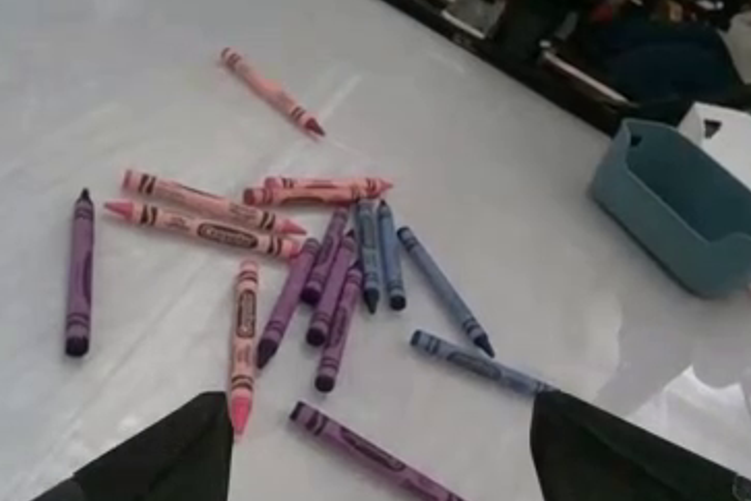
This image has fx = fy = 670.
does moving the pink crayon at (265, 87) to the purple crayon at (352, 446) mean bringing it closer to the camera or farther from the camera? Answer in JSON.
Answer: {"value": "closer"}
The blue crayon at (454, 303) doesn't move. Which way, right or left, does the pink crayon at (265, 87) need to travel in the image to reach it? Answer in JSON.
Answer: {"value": "right"}
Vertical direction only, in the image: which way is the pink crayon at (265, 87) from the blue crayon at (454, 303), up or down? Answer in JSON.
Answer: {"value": "up"}
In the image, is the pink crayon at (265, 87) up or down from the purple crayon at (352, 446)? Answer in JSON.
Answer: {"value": "up"}
